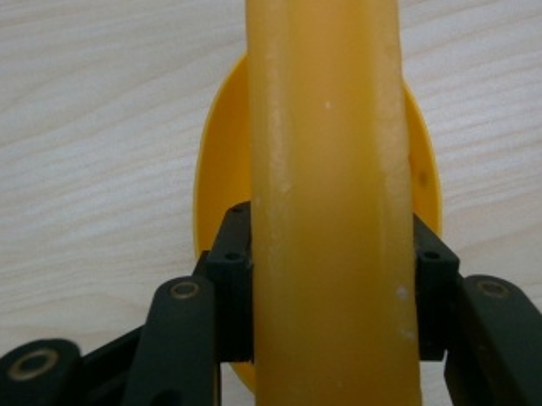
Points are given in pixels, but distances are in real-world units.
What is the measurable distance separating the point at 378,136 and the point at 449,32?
14.3cm

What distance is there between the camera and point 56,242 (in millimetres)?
174

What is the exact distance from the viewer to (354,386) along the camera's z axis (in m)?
0.068

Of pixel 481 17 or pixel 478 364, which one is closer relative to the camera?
pixel 478 364

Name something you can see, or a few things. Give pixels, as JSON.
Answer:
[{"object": "wider round flange", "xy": [219, 170]}]

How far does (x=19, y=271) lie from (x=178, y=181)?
8.4 centimetres

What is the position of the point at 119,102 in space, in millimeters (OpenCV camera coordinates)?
(-73, -48, 179)

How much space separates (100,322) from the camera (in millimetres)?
170

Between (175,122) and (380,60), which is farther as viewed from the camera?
(175,122)

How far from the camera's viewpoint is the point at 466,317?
0.066 metres

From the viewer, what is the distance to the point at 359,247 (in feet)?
0.228

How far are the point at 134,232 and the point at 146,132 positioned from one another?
1.87 inches

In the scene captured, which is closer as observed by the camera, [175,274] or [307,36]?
[307,36]

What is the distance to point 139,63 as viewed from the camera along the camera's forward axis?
181 millimetres

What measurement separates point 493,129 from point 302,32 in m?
0.141

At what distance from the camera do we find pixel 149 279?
0.171 meters

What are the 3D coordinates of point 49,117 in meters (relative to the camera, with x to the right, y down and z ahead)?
(-0.106, -0.041, 0.180)

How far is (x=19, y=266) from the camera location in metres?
0.173
